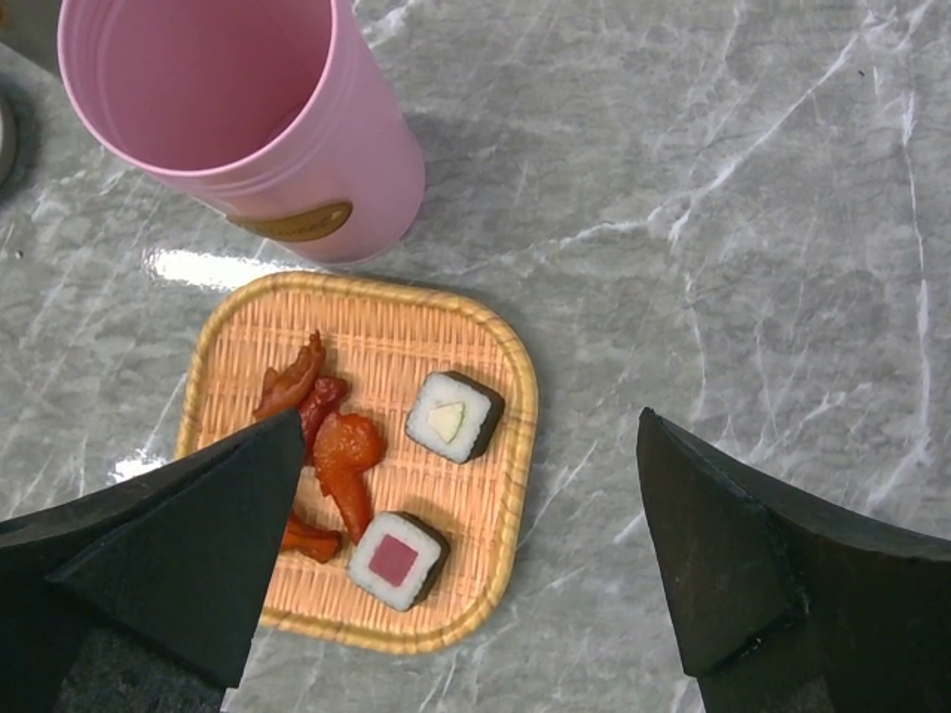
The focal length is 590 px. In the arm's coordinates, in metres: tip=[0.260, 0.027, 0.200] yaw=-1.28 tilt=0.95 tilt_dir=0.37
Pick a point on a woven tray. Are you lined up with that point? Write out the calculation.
Woven tray: at (391, 334)
Where the gripper would land if lowered vertically: (511, 410)
Offset right in the picture ≈ -0.069 m
Offset up in the picture ≈ 0.042 m
Picture right, in the arm's axes = (cos(yaw), sin(yaw)) = (cos(-1.28), sin(-1.28)) = (0.287, -0.958)
Picture up, in the arm's axes = (-sin(yaw), cos(yaw)) = (0.958, 0.287)
Move = offset right × picture right + offset up × picture up = -0.069 × (0.287, -0.958) + 0.042 × (0.958, 0.287) = (0.020, 0.078) m
Goal = tip + move = (0.260, 0.027) + (0.020, 0.078) = (0.280, 0.105) m
Distance to move = √(0.020² + 0.078²) = 0.081 m
Lined up (within 0.02 m)? 0.081 ≥ 0.02, so no
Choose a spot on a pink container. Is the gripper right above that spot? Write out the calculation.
Pink container: at (256, 104)
Where the gripper would land if lowered vertically: (511, 410)
Offset right in the picture ≈ -0.140 m
Offset up in the picture ≈ 0.167 m
Picture right, in the arm's axes = (cos(yaw), sin(yaw)) = (cos(-1.28), sin(-1.28)) = (0.287, -0.958)
Picture up, in the arm's axes = (-sin(yaw), cos(yaw)) = (0.958, 0.287)
Move = offset right × picture right + offset up × picture up = -0.140 × (0.287, -0.958) + 0.167 × (0.958, 0.287) = (0.120, 0.182) m
Goal = tip + move = (0.260, 0.027) + (0.120, 0.182) = (0.380, 0.209) m
Distance to move = √(0.120² + 0.182²) = 0.218 m
Lined up (within 0.02 m)? 0.218 ≥ 0.02, so no
